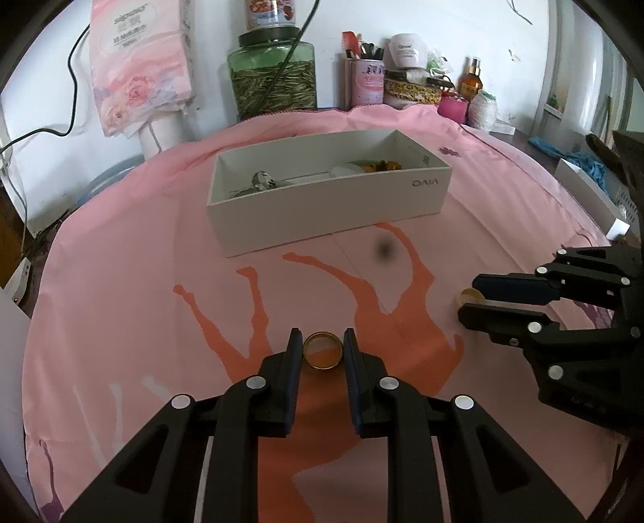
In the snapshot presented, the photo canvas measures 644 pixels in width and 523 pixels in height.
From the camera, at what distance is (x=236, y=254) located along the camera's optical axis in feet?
0.560

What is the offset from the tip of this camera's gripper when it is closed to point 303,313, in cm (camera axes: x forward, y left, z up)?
(1.2, 1.1, 1.1)

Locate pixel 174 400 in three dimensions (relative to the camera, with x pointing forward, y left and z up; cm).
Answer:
(6.3, 4.9, -4.2)

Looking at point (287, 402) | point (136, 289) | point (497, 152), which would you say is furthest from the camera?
point (497, 152)

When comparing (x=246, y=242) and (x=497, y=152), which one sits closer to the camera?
(x=246, y=242)

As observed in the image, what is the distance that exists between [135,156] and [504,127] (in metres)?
0.814

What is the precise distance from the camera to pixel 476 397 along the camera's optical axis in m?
0.103

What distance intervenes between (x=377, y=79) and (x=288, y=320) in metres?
0.385

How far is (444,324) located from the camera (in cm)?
13.3

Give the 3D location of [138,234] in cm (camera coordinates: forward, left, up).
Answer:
(19.3, 18.3, 3.8)

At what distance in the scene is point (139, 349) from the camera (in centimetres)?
12.4

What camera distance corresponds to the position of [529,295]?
109mm

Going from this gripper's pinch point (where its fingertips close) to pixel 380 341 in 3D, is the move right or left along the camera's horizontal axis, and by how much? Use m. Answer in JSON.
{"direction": "right", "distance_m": 0.031}

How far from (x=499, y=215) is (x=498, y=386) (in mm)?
174

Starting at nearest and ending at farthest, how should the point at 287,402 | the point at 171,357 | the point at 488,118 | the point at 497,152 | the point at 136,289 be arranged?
the point at 287,402 → the point at 171,357 → the point at 136,289 → the point at 497,152 → the point at 488,118

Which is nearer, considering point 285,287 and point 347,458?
point 347,458

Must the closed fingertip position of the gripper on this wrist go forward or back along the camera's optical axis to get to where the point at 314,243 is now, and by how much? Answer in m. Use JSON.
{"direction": "forward", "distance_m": 0.047}

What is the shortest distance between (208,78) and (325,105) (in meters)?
0.210

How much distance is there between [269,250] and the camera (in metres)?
0.175

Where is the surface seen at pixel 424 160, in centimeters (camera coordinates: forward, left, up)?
(19.5, -9.2, 10.3)

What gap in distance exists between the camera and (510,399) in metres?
0.098

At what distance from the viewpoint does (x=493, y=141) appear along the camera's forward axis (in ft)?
1.016

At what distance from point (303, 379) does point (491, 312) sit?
104 mm

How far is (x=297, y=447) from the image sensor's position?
0.094 m

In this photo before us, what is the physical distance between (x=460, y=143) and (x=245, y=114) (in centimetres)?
33.0

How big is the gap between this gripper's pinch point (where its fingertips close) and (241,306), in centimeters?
5.4
